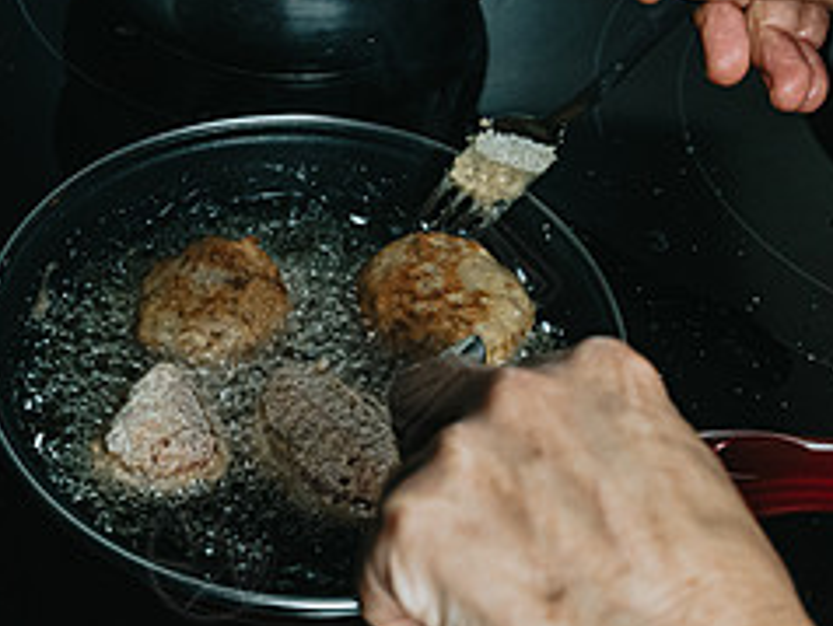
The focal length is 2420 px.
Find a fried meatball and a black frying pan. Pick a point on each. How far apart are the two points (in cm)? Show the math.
Fried meatball: at (442, 299), depth ≈ 92.1 cm
Black frying pan: at (320, 257), depth ≈ 96.4 cm
Difference in the image plane ≈ 5.1 cm
Depth difference = 96.4 - 92.1 = 4.3 cm
Distance = √(difference in the image plane² + depth difference²) = √(5.1² + 4.3²) = 6.7 cm
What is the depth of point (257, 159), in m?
0.98
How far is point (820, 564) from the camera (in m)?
0.91
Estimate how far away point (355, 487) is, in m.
0.88
